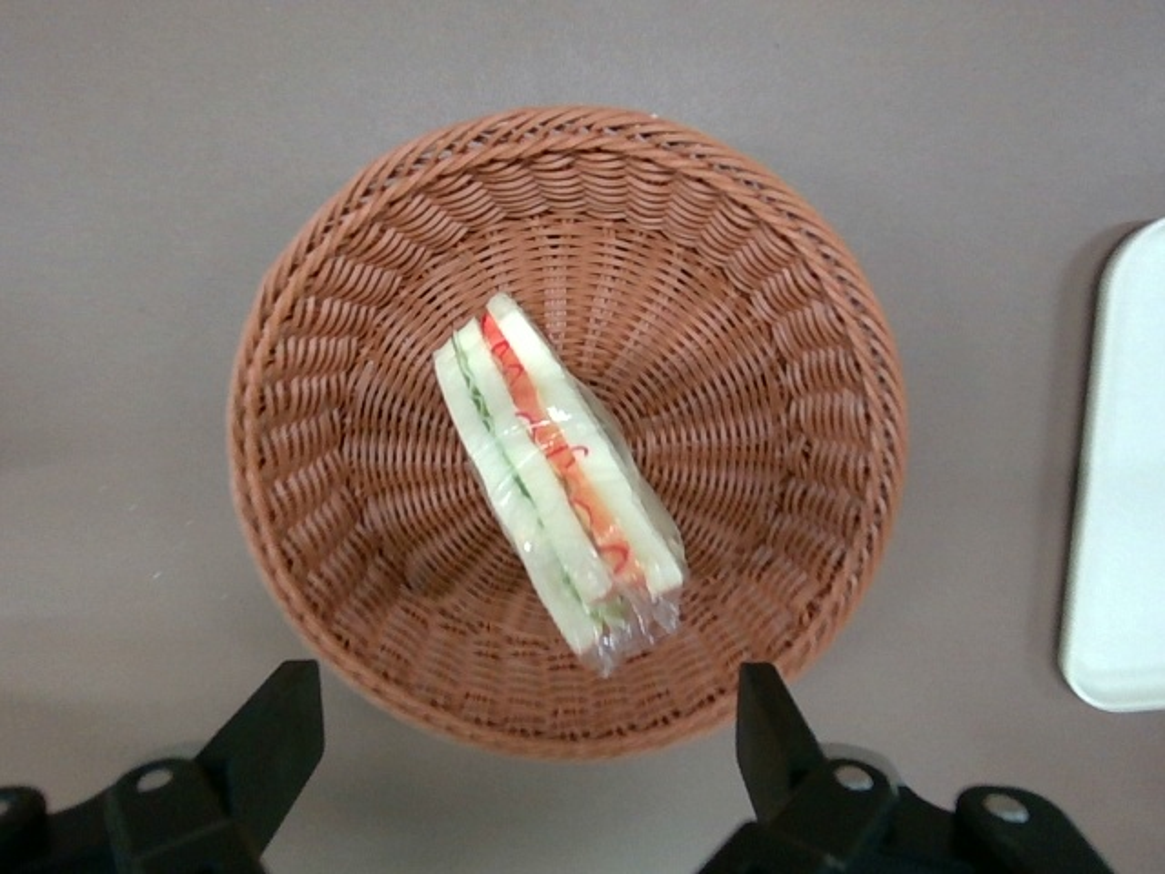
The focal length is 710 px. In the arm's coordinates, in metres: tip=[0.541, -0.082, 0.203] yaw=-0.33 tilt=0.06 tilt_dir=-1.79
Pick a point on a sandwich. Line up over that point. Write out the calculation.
Sandwich: pixel (556, 477)
Spot straight below the gripper: (550, 534)
Error right in the picture ≈ 0.002 m
Error up in the picture ≈ 0.016 m
Picture right, in the arm's axes = (cos(yaw), sin(yaw)) = (cos(-0.33), sin(-0.33)) = (0.946, -0.324)
Picture up, in the arm's axes = (-sin(yaw), cos(yaw)) = (0.324, 0.946)
Move = error right × picture right + error up × picture up = 0.002 × (0.946, -0.324) + 0.016 × (0.324, 0.946) = (0.007, 0.014) m
Goal = tip + move = (0.541, -0.082) + (0.007, 0.014) = (0.548, -0.068) m
Length of the move = √(0.007² + 0.014²) = 0.016 m
Lined up already (within 0.02 m)? 0.016 < 0.02, so yes
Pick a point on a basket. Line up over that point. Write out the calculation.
Basket: pixel (364, 547)
Spot straight below the gripper: (550, 534)
Error right in the picture ≈ -0.098 m
Error up in the picture ≈ -0.041 m
Picture right, in the arm's axes = (cos(yaw), sin(yaw)) = (cos(-0.33), sin(-0.33)) = (0.946, -0.324)
Picture up, in the arm's axes = (-sin(yaw), cos(yaw)) = (0.324, 0.946)
Move = error right × picture right + error up × picture up = -0.098 × (0.946, -0.324) + (-0.041) × (0.324, 0.946) = (-0.106, -0.007) m
Goal = tip + move = (0.541, -0.082) + (-0.106, -0.007) = (0.435, -0.089) m
Length of the move = √((-0.106)² + (-0.007)²) = 0.106 m
Lined up already (within 0.02 m)? 0.106 ≥ 0.02, so no
